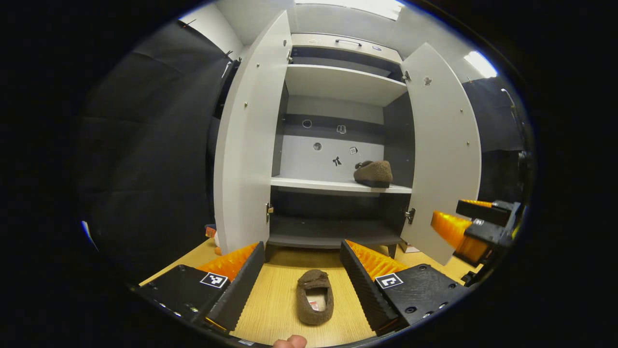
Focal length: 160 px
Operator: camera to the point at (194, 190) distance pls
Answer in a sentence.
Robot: The point at (194, 190) sits about 71.9 cm away.
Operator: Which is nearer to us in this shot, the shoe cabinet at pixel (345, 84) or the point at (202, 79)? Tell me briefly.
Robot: The shoe cabinet at pixel (345, 84), it seems.
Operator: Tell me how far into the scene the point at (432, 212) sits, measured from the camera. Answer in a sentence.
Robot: That's 29.5 cm.
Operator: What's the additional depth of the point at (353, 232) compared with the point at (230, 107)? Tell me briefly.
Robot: Close to 30.4 cm.
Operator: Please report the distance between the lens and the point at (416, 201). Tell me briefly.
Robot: About 37.8 cm from the camera.
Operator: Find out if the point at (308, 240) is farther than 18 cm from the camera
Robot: yep
